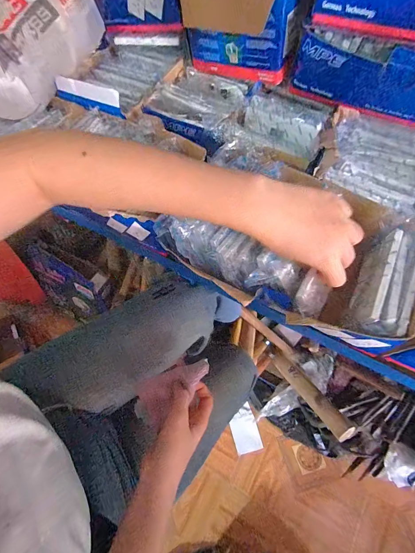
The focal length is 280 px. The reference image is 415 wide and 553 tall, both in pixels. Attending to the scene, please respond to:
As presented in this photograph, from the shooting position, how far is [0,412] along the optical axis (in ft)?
0.77

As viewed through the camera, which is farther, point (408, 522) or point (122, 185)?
point (408, 522)

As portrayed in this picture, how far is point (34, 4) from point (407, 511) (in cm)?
145.9

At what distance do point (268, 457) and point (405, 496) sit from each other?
440mm

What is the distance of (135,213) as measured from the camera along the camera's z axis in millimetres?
361

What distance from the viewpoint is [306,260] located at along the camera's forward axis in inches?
11.13

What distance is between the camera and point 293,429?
858 millimetres

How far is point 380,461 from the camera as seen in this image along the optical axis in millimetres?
725

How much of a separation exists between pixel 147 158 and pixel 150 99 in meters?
0.26

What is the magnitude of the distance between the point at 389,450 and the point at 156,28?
1.07 m

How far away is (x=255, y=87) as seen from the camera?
450 millimetres

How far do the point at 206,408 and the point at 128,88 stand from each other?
527 mm

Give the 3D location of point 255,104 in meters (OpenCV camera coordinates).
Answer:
(0.072, -0.260, 0.440)

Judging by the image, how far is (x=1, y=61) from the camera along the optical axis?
0.37 m

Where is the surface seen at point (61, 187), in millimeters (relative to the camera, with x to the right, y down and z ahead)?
(-133, -80, 255)

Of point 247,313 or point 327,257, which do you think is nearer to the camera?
point 327,257

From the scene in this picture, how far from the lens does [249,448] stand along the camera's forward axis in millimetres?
907

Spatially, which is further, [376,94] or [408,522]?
[408,522]

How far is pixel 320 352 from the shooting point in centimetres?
76.6

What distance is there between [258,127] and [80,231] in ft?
1.04

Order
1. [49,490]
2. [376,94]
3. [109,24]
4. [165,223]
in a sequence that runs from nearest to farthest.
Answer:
[49,490], [165,223], [376,94], [109,24]

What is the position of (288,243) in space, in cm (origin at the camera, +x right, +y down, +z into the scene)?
(7.7, -3.1, 27.2)

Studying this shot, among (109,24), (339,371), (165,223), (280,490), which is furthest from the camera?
(280,490)
